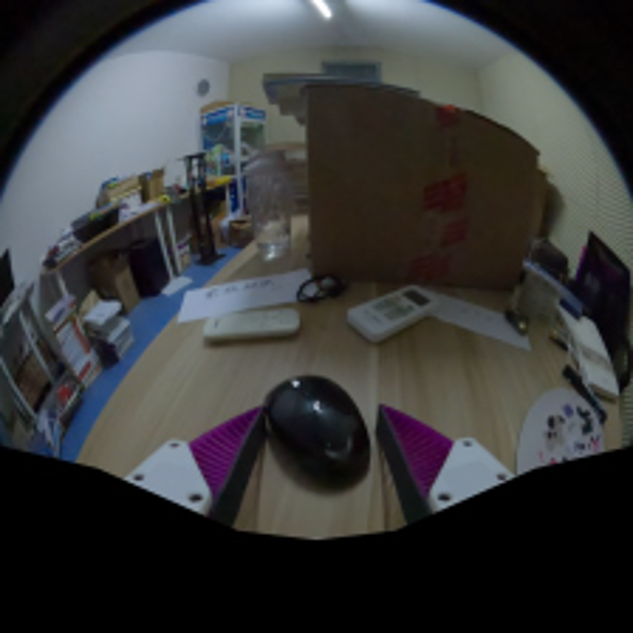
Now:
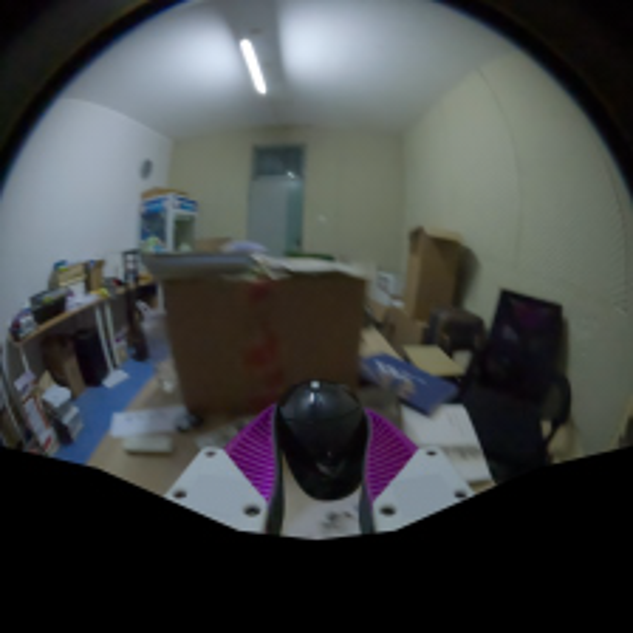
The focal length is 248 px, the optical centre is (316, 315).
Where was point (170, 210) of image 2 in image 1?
[237, 118]
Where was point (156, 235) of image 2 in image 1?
[221, 143]
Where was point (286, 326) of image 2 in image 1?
[475, 166]
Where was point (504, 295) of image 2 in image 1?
[592, 237]
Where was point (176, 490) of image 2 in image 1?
on the gripper
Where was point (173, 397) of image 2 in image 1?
[283, 264]
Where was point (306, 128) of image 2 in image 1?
[377, 49]
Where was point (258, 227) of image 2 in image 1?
hidden
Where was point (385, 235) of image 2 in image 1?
hidden
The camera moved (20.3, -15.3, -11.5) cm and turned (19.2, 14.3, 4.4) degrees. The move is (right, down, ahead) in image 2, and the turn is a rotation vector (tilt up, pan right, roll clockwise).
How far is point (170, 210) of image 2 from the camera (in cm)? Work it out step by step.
Match in image 1: (237, 118)
Lens distortion: too large to triangulate
Estimated depth: about 274.9 cm
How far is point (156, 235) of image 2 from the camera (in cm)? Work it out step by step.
Match in image 1: (221, 143)
Lens distortion: too large to triangulate
Estimated depth: about 289.0 cm
